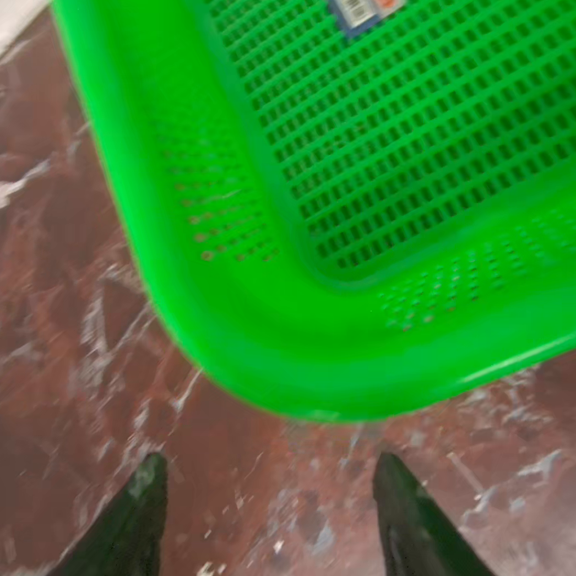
Query: in gripper-cam coordinates, is the green basket near (413, 204) an up move or a down move?
Result: up
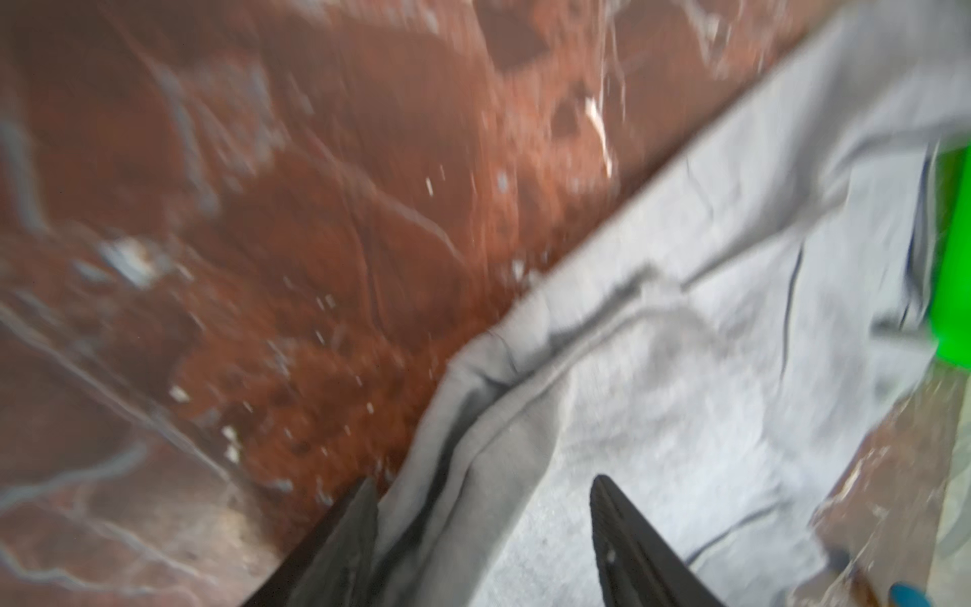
Query: in gripper-cam coordinates, is the grey cloth near (699, 310) an up move or a down move?
Result: up
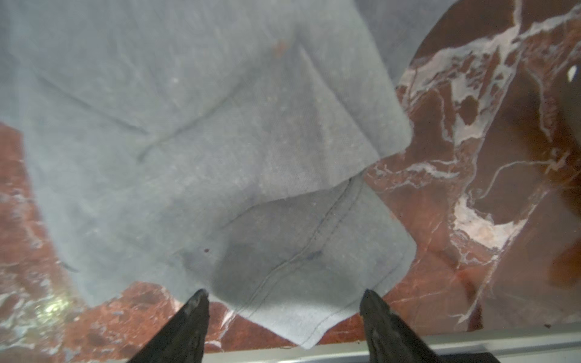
Query: in gripper-cam coordinates, is the grey cloth near (204, 120) an up move or a down move?
Result: up
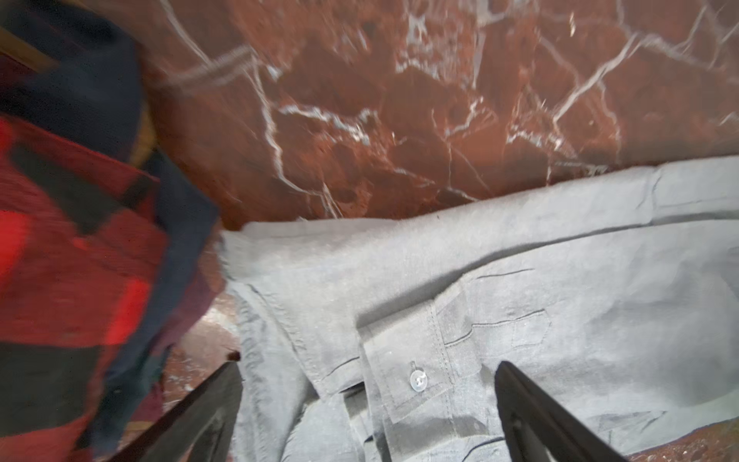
Query: in gripper-cam coordinates, is the white button near (419, 380) an up move or a down move?
Result: down
